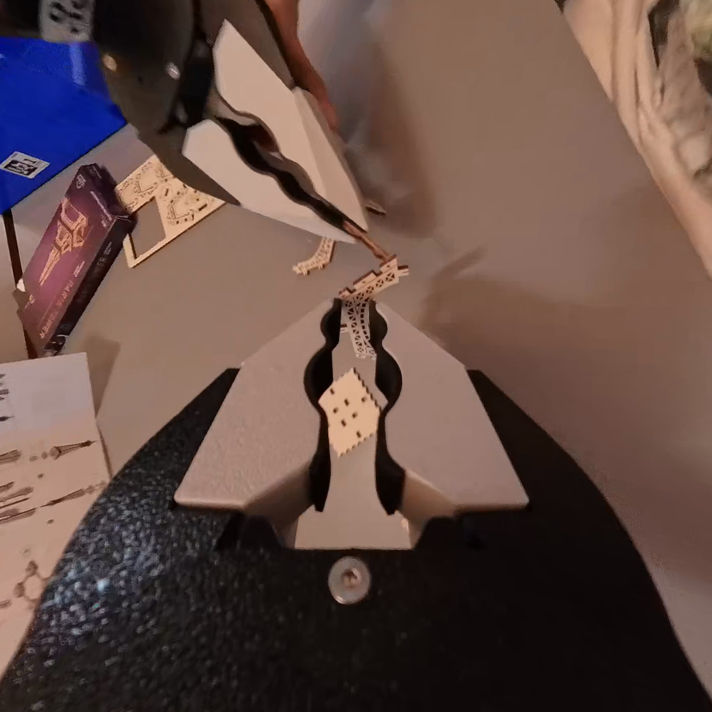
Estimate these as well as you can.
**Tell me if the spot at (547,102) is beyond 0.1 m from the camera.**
yep

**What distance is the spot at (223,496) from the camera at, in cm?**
6.6 cm

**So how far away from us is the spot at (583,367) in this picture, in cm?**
19.8 cm

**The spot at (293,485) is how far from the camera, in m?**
0.069 m

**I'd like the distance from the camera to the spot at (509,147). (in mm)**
210 mm

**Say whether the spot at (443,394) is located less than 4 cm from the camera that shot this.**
nope

